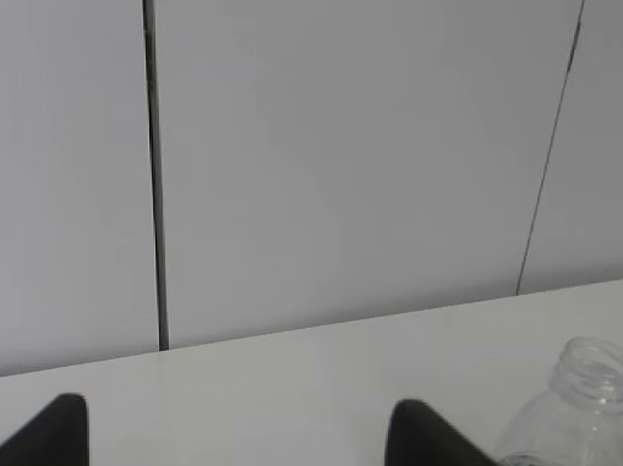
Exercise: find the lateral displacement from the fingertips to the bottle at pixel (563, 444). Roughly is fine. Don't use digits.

right: fourteen centimetres

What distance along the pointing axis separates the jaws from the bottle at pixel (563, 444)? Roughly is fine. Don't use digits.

twelve centimetres

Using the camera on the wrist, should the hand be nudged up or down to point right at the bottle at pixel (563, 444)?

down

